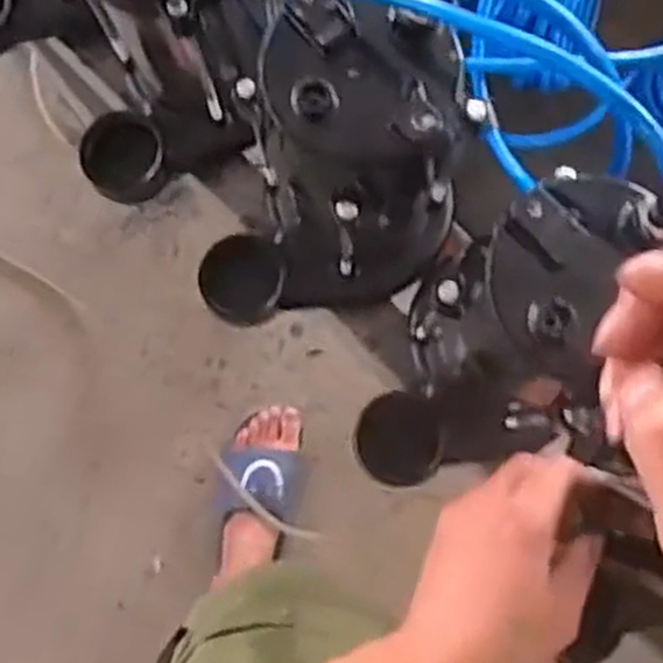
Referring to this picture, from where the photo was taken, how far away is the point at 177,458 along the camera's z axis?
4.616 ft

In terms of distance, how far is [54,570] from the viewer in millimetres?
1401

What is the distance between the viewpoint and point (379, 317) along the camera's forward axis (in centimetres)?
58.8

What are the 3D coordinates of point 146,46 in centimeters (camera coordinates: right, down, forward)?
(-10.6, -16.5, 50.9)

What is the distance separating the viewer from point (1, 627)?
138.4 centimetres

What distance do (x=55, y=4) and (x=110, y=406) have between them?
0.89 metres

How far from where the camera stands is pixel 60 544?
1.40 metres

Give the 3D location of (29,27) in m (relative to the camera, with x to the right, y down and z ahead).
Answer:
(-0.203, -0.206, 0.596)

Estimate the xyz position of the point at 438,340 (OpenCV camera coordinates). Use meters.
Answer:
(0.064, 0.003, 0.552)

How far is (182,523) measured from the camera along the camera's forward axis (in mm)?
1424

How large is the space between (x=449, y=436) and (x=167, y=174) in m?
0.24

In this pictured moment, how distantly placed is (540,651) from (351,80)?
289 millimetres

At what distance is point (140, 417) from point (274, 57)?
3.616 feet

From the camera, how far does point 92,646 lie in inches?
55.28

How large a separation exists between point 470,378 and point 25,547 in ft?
3.45

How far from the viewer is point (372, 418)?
54.8cm

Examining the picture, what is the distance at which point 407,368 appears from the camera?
0.59 metres

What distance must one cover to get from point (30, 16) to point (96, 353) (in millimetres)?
869
